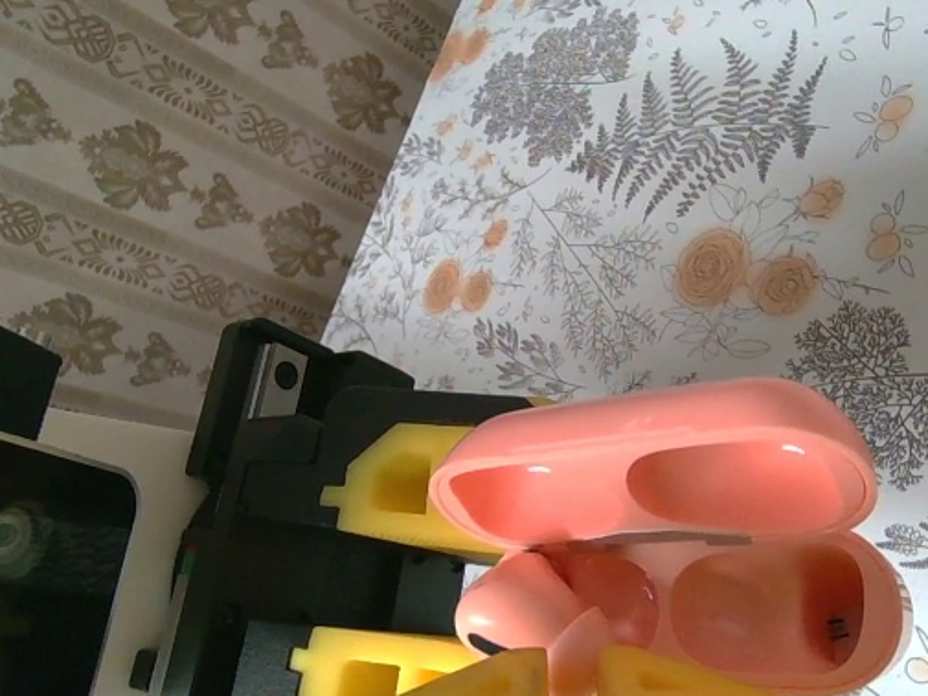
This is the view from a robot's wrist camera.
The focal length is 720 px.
Where would you grab the lid, its left or right side, to pull it out toward the nearest side edge of the image? -> right
Suppose the image is mirrored across its vertical midline. Is the salmon-pink charging case at (x=675, y=520) then left or right of centre? -> left
Relative to the lid, is steering to the right a move toward or away from it? -> toward
Left or right: which direction should I push the salmon-pink charging case at (x=675, y=520) to widen its gap from the photo's centre line? -> right
